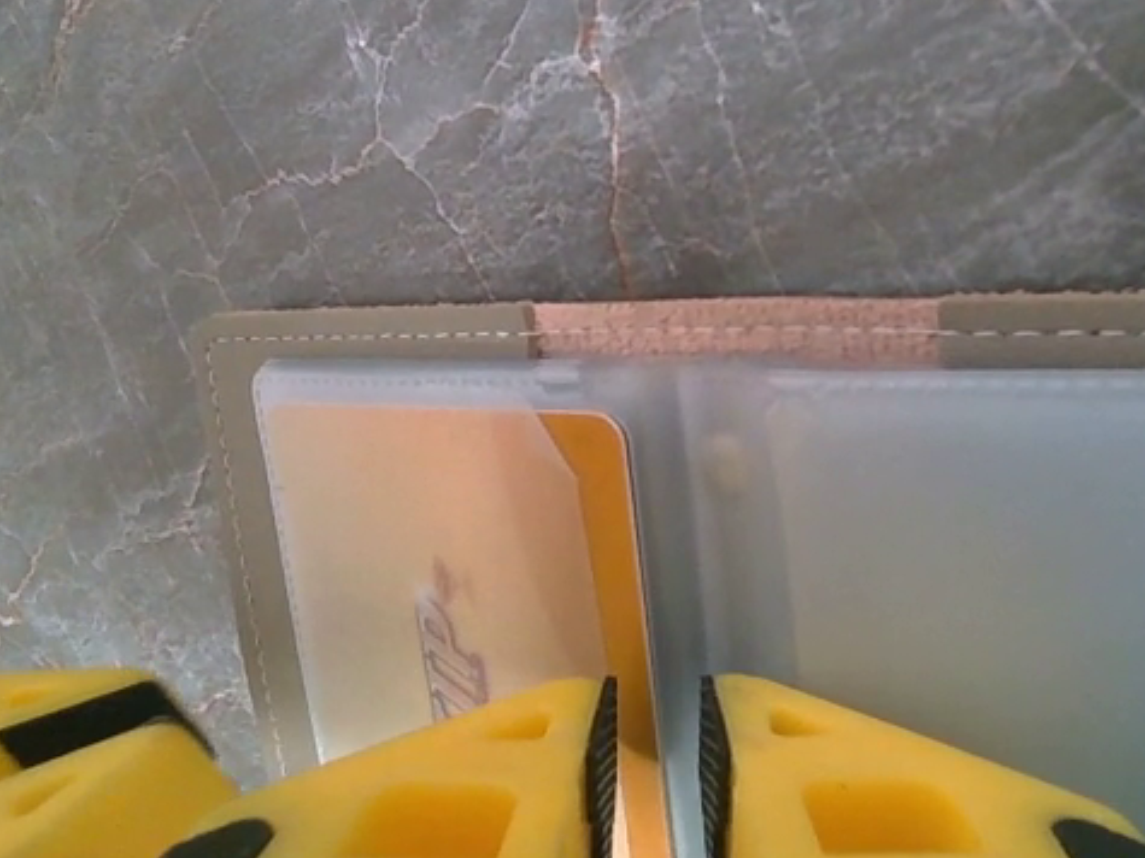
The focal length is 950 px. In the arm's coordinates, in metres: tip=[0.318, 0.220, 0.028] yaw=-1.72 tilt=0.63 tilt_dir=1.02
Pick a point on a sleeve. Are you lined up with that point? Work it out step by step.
Sleeve: at (620, 541)
Where the gripper would land if it went straight down: (663, 714)
Error right in the picture ≈ -0.005 m
Error up in the picture ≈ 0.018 m
Picture right, in the arm's axes = (cos(yaw), sin(yaw)) = (cos(-1.72), sin(-1.72)) = (-0.149, -0.989)
Picture up, in the arm's axes = (-sin(yaw), cos(yaw)) = (0.989, -0.149)
Move = error right × picture right + error up × picture up = -0.005 × (-0.149, -0.989) + 0.018 × (0.989, -0.149) = (0.019, 0.002) m
Goal = tip + move = (0.318, 0.220) + (0.019, 0.002) = (0.337, 0.222) m
Length of the move = √(0.019² + 0.002²) = 0.019 m
Lined up (within 0.02 m)? 0.019 < 0.02, so yes
